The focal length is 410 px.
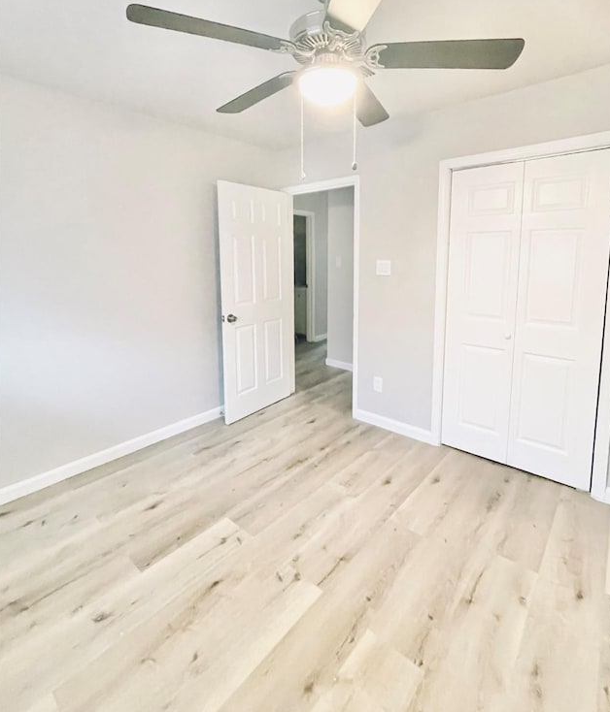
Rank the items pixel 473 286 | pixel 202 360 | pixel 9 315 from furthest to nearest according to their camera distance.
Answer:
1. pixel 202 360
2. pixel 473 286
3. pixel 9 315

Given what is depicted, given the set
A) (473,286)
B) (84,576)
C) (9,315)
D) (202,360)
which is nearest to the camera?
(84,576)

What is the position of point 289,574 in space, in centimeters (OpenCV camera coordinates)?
(-7, 99, 183)

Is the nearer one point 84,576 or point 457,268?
point 84,576

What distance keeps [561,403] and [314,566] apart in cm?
176

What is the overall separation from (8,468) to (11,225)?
1396 mm

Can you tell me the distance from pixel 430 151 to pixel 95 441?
9.86 feet

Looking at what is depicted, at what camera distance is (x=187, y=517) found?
2.24m

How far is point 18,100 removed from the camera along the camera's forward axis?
219 centimetres

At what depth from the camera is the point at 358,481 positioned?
2572 mm

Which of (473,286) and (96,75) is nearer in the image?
(96,75)

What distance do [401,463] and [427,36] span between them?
2375mm

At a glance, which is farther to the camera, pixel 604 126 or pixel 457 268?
pixel 457 268

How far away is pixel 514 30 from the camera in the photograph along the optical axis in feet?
5.67

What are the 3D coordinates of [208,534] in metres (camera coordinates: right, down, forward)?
(-0.50, 0.92, 2.10)

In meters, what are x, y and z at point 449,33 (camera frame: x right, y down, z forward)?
(0.62, -1.39, 1.73)

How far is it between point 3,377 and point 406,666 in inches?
96.3

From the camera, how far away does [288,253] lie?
12.4 ft

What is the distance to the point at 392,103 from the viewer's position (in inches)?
99.7

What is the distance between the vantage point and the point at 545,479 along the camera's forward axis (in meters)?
2.56

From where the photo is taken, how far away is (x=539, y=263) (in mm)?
2402

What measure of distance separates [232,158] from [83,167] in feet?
4.03

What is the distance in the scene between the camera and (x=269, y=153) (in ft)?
11.9
